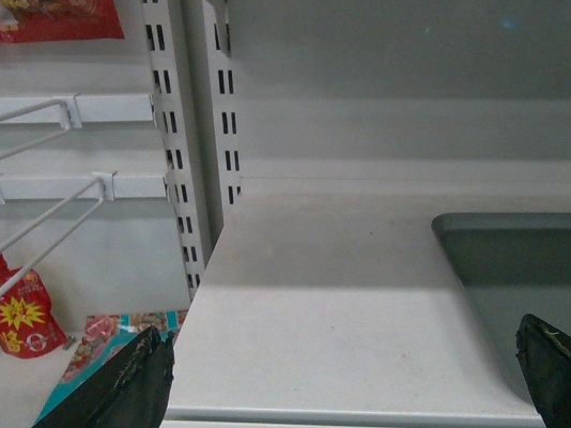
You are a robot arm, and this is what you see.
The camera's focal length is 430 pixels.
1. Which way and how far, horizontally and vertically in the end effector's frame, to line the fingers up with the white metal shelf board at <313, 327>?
The sideways and vertical offset from the gripper's axis to the white metal shelf board at <313, 327> is 7 mm right and 166 mm down.
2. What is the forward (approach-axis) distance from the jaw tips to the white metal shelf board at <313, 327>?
Along where the gripper points, the separation between its tips and the white metal shelf board at <313, 327> is 180 mm.
